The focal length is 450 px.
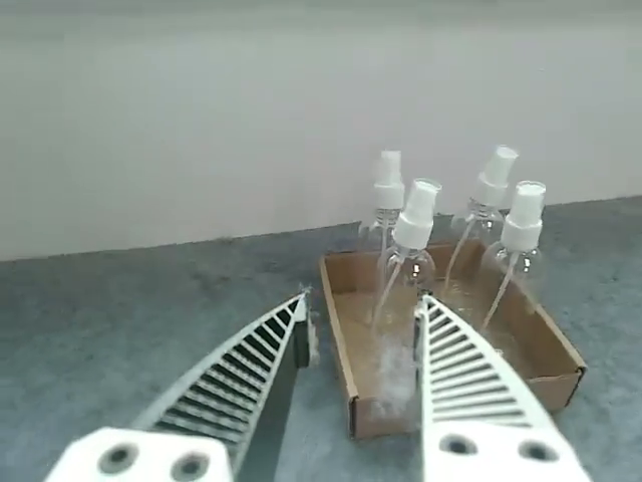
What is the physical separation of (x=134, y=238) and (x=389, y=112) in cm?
29.7

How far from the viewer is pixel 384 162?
0.32m

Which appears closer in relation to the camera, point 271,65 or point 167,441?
point 167,441

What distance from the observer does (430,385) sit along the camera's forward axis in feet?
0.30

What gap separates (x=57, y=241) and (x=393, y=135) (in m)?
0.36

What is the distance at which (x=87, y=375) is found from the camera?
33.6 centimetres

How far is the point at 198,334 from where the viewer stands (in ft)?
1.20

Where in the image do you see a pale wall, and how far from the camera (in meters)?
(202, 121), 0.427 meters

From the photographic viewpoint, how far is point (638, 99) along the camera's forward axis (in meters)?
0.49

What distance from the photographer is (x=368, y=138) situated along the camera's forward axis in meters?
0.47

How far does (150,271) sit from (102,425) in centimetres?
16.3

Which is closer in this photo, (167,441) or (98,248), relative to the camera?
(167,441)

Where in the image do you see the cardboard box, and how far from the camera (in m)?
(366, 416), 0.280 m

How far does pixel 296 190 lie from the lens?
1.591 ft

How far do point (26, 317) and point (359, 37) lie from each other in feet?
1.24

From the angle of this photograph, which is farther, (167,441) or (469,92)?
(469,92)

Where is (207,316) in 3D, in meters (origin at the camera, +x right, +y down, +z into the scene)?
(-0.095, 0.065, 0.383)

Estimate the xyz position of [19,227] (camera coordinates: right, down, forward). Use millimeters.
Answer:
(-302, -12, 458)

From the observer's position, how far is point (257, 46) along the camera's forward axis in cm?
39.7
